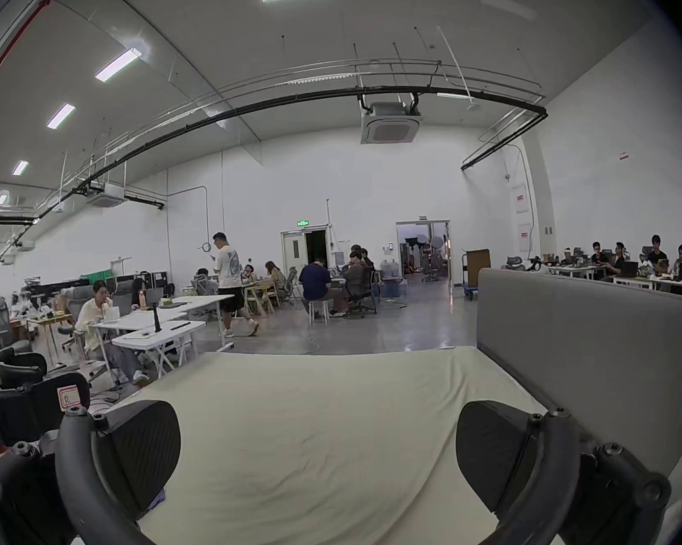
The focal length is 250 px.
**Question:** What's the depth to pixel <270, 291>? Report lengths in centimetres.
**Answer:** I'd say 577.1 centimetres.

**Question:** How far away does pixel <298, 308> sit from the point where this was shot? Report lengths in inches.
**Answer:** About 231.5 inches.

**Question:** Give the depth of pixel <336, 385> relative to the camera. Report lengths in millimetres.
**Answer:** 1162 millimetres.

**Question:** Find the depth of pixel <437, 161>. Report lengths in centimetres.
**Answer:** 702.4 centimetres.

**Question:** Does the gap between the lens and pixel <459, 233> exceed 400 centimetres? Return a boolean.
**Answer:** True

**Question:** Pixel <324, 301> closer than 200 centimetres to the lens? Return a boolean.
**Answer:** False

